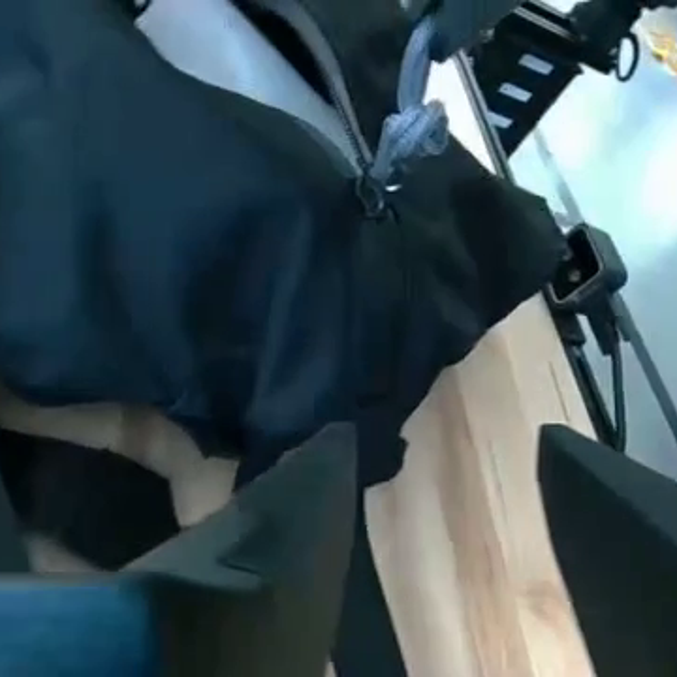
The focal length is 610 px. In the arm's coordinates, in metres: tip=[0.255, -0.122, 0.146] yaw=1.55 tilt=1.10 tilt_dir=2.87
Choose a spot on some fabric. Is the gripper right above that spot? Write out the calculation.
Fabric: pixel (70, 224)
Going straight down, the gripper lands at: (231, 643)
Offset right in the image ≈ -0.087 m
Offset up in the image ≈ 0.087 m
Image right, in the arm's axes = (cos(yaw), sin(yaw)) = (cos(1.55), sin(1.55)) = (0.021, 1.000)
Image up, in the arm's axes = (-sin(yaw), cos(yaw)) = (-1.000, 0.021)
Move = offset right * image right + offset up * image up = -0.087 * (0.021, 1.000) + 0.087 * (-1.000, 0.021) = (-0.089, -0.085) m
Target = tip + move = (0.255, -0.122) + (-0.089, -0.085) = (0.166, -0.207) m
Distance to move = sqrt((-0.089)^2 + (-0.085)^2) = 0.123 m
Lined up (within 0.02 m)? 0.123 >= 0.02, so no
